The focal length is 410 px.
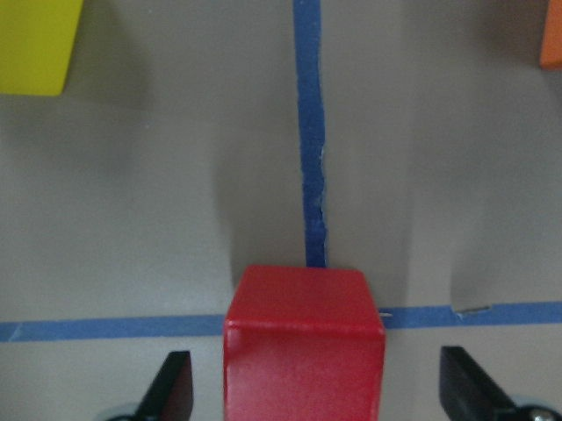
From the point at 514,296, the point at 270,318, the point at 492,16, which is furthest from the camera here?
the point at 514,296

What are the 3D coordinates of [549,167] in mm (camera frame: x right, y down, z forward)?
(103, -17, 156)

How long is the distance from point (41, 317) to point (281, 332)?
0.129 meters

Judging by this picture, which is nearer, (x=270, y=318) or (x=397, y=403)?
(x=270, y=318)

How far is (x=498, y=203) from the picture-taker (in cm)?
16.1

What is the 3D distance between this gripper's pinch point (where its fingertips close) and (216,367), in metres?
0.050

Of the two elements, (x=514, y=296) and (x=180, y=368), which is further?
(x=514, y=296)

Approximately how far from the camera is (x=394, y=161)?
0.159 meters

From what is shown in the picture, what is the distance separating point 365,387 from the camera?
123 mm

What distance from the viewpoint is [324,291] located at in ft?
0.477

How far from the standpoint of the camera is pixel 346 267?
0.171m

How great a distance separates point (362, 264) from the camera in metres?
0.170

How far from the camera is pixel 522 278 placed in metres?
0.167

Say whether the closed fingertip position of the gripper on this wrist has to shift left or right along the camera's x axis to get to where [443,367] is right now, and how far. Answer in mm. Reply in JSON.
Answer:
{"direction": "right", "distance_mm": 44}

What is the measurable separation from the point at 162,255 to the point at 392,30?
0.128 meters

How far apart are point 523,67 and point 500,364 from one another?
12.2cm

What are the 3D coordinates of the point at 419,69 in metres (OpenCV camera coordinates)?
(0.051, -0.053, 0.151)

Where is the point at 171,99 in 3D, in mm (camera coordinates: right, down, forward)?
(-43, -44, 159)

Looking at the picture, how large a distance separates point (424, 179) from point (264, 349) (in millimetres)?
90

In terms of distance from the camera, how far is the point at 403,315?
17.3 cm

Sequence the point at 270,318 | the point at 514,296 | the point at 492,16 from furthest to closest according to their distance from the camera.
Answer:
the point at 514,296, the point at 492,16, the point at 270,318

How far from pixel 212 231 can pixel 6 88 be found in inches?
3.38

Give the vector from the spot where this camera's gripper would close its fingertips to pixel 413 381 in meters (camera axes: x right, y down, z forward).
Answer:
(0.046, 0.017, 0.020)

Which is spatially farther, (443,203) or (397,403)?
(397,403)

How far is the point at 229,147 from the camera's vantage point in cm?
16.3

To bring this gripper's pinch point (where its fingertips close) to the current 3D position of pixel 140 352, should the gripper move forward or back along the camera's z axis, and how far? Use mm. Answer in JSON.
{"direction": "forward", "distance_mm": 26}

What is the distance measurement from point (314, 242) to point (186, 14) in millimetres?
101
